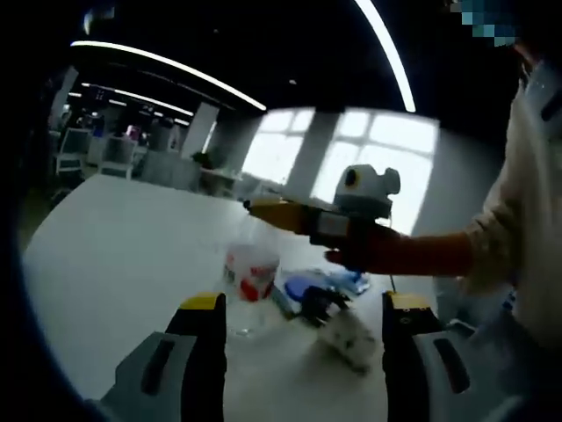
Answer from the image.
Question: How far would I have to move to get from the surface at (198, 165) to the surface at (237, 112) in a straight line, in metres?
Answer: 4.62

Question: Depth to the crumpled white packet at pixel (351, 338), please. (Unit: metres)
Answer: 0.20

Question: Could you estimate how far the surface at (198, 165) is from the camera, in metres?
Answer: 1.17

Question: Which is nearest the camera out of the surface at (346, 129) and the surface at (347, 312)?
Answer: surface at (347, 312)

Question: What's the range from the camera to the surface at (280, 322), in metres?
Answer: 0.26

